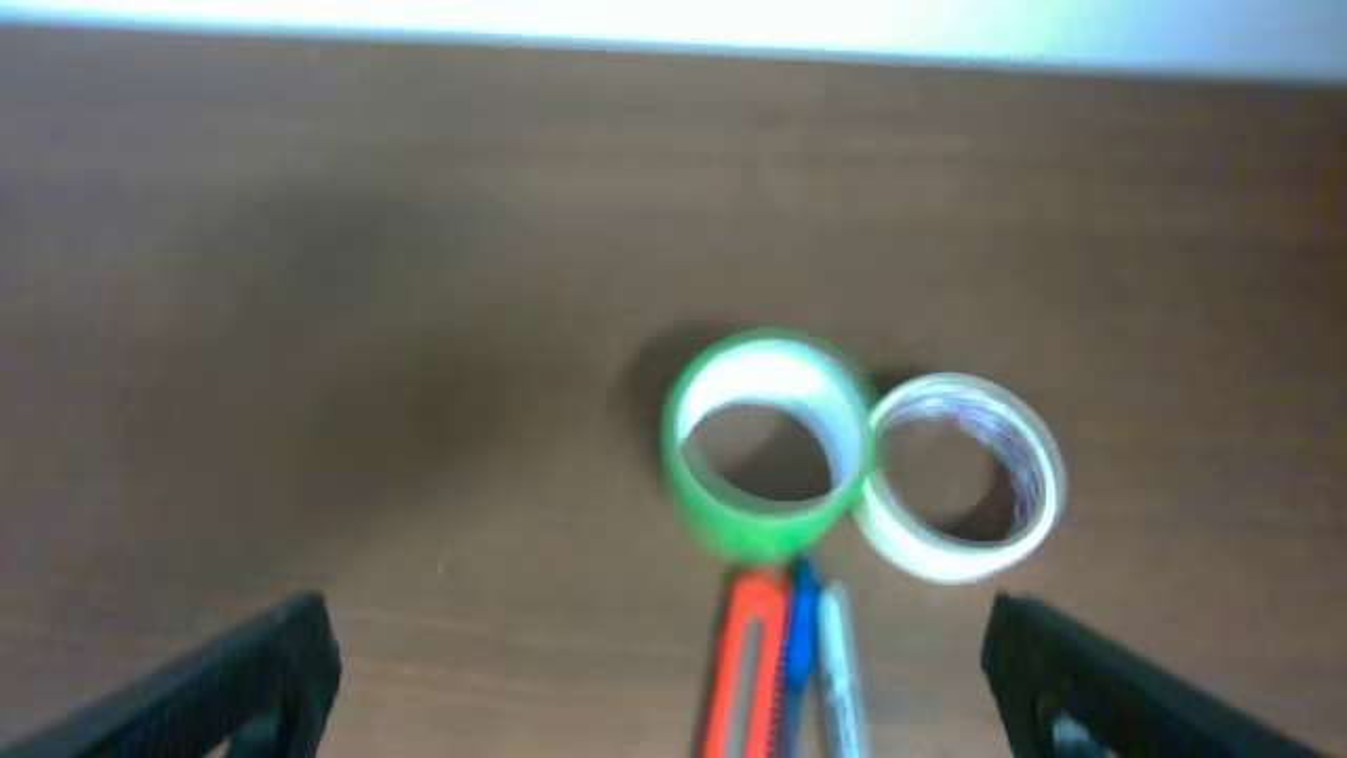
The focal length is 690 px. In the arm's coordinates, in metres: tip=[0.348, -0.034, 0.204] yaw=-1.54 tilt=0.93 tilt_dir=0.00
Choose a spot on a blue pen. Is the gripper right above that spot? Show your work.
Blue pen: pixel (802, 641)
Where the gripper would land: (651, 710)
Error right in the picture ≈ 0.063 m
Error up in the picture ≈ 0.027 m
Picture right, in the arm's axes = (cos(yaw), sin(yaw)) = (cos(-1.54), sin(-1.54)) = (0.031, -1.000)
Picture up, in the arm's axes = (-sin(yaw), cos(yaw)) = (1.000, 0.031)
Move = error right * picture right + error up * picture up = 0.063 * (0.031, -1.000) + 0.027 * (1.000, 0.031) = (0.029, -0.062) m
New position = tip + move = (0.348, -0.034) + (0.029, -0.062) = (0.377, -0.096) m
Distance to move = sqrt(0.029^2 + (-0.062)^2) = 0.068 m
Lined up (within 0.02 m)? 0.068 >= 0.02, so no
